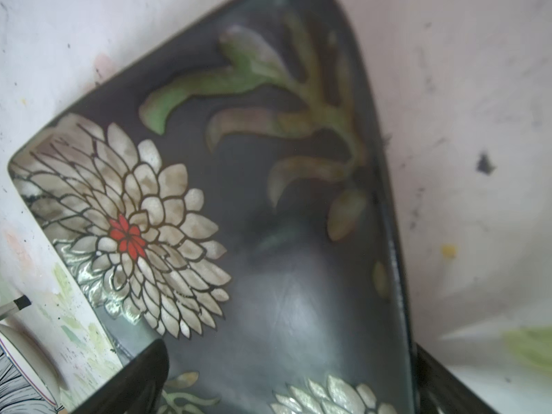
Checking: how far is the spot at 42,34 from my camera right now?
about 0.124 m
Checking: how far is the spot at 234,395 from my camera right now?
about 0.138 m
Checking: how far is the spot at 38,71 from my camera right now?
about 0.137 m
Checking: how far is the spot at 126,317 from my camera right now?
about 0.162 m
Checking: how far is the spot at 375,46 from my camera right now?
about 0.064 m
Checking: how far is the spot at 173,205 from my camera right now?
about 0.107 m
depth of the spot at 461,238
about 0.069 m
Judging from the image, how far is the spot at 38,71 from the spot at 173,205?
about 0.115 m
